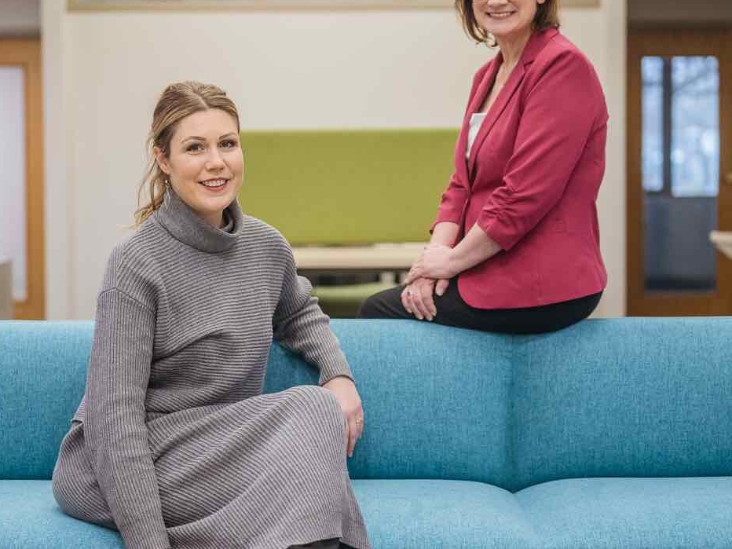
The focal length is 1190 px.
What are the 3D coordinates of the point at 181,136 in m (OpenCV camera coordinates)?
(-0.32, -0.24, 2.02)

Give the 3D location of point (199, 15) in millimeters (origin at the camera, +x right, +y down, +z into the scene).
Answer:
(-807, -1252, 5699)

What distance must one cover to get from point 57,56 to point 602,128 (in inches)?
151

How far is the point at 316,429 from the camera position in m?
1.98

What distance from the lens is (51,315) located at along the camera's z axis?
5.78m

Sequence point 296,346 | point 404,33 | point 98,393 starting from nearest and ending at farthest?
1. point 98,393
2. point 296,346
3. point 404,33

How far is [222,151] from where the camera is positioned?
204cm

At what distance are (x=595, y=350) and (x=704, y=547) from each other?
515mm

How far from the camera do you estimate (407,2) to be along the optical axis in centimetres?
572

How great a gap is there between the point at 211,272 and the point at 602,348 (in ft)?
2.75

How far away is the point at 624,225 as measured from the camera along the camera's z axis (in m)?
6.06

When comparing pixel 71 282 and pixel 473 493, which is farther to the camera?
pixel 71 282

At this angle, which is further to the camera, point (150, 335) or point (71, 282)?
point (71, 282)

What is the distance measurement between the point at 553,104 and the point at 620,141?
369cm

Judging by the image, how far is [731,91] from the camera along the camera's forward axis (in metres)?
7.30

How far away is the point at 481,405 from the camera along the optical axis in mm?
2389

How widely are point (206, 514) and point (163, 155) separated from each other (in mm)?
618

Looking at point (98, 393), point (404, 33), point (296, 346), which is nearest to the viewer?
point (98, 393)

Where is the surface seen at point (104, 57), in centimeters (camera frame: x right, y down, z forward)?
(-126, -105, 569)

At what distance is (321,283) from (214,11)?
150 cm

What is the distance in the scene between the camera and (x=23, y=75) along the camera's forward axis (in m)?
7.51

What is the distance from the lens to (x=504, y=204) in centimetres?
228

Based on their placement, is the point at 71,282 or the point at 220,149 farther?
the point at 71,282
